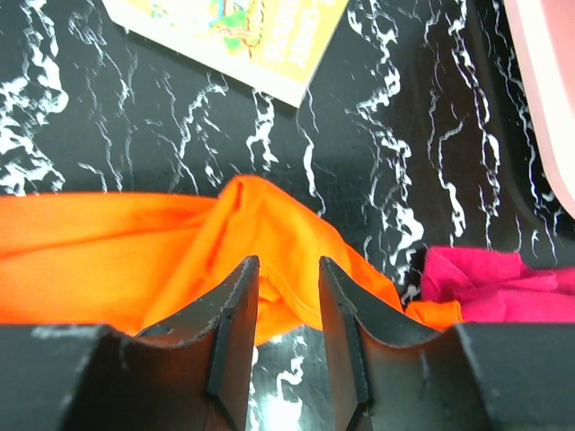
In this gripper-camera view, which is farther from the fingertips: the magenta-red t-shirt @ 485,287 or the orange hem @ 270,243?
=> the magenta-red t-shirt
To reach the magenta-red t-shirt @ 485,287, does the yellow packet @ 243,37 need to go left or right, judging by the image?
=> right
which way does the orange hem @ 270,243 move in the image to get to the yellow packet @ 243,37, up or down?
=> up
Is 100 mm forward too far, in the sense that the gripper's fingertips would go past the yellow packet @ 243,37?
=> nope
